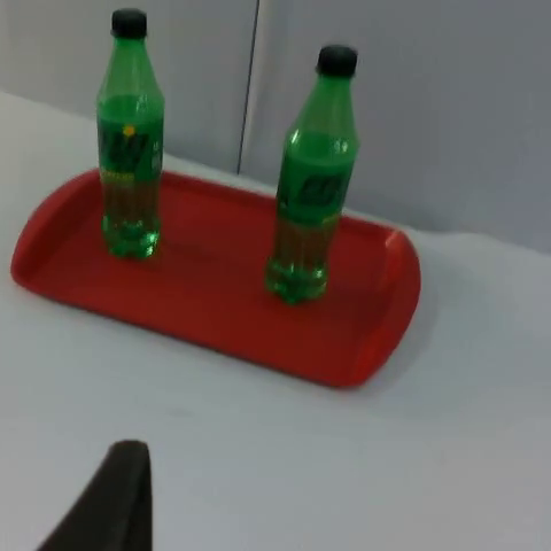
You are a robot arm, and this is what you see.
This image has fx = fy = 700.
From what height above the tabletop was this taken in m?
0.433
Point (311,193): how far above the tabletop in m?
0.127
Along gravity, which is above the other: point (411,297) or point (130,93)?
point (130,93)
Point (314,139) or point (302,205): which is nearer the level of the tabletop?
point (302,205)
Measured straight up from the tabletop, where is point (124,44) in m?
0.215
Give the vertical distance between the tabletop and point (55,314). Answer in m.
0.000
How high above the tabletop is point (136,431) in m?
0.000
